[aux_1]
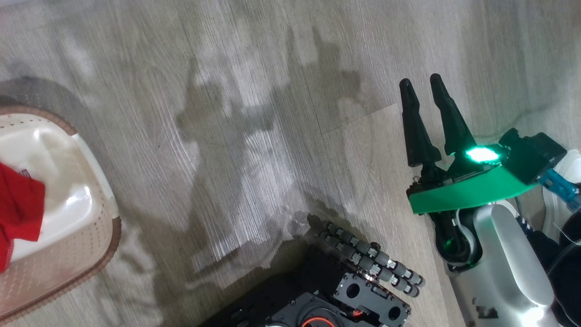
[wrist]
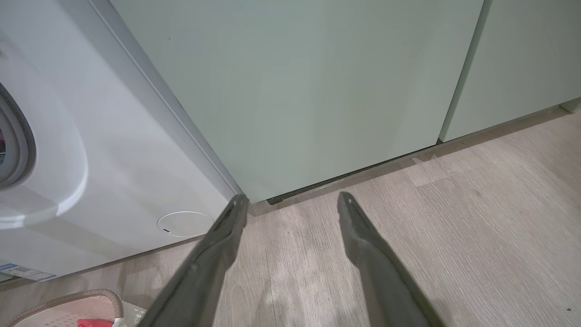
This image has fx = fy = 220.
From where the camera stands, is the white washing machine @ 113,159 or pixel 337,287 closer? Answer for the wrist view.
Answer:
The white washing machine @ 113,159 is the nearer one.
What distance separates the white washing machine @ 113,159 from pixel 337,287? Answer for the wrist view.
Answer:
My estimate is 42.3 cm.
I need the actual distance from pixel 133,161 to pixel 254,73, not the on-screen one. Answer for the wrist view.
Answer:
Roughly 21.6 cm.
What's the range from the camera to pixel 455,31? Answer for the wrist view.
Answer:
The depth is 28.6 cm.
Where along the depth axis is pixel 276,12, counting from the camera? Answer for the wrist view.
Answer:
22.4 cm or so.
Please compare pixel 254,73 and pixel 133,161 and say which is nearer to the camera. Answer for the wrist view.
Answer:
Pixel 254,73 is in front.
